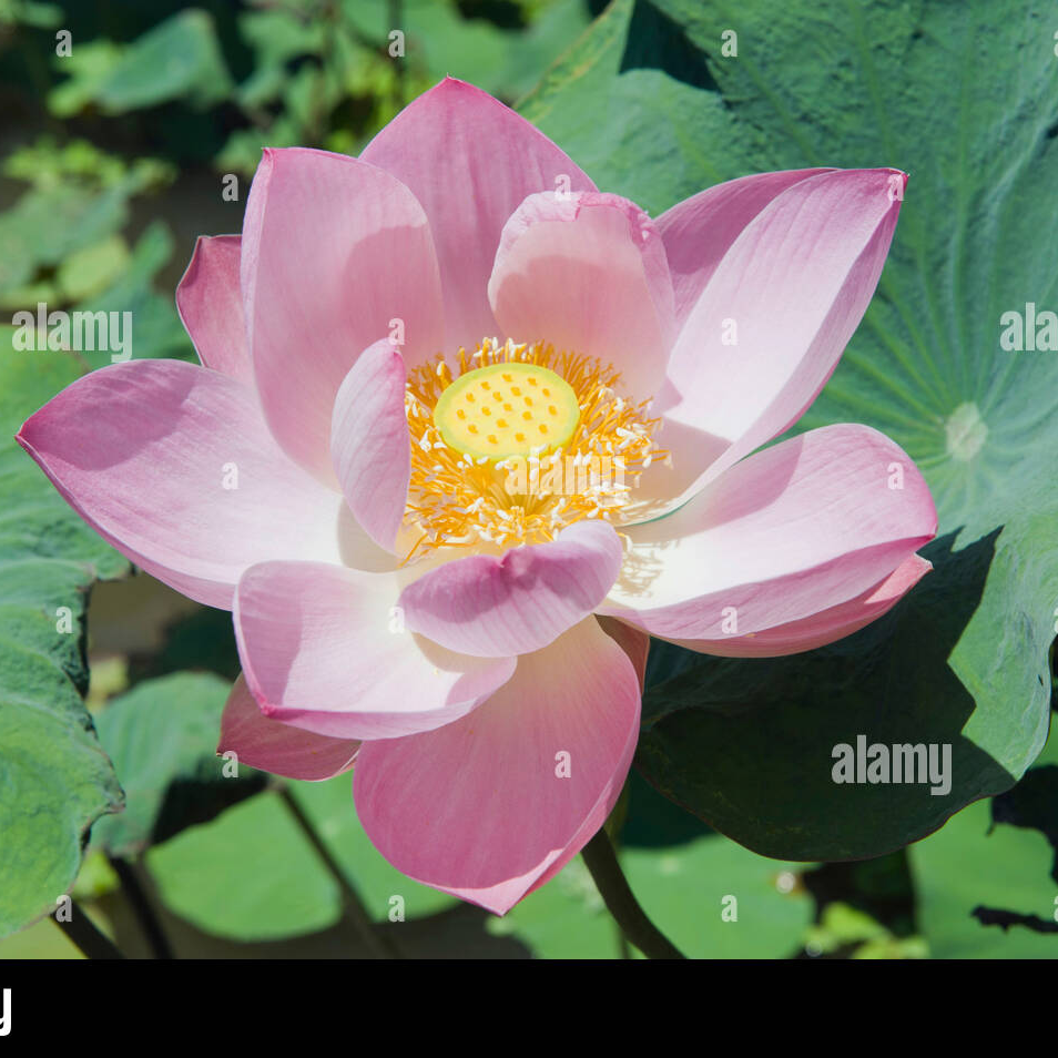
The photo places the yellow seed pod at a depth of 396 millimeters.
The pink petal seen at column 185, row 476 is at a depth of 379 millimeters.
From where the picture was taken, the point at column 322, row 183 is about 370 millimeters away.
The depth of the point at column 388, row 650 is 371 millimeters.
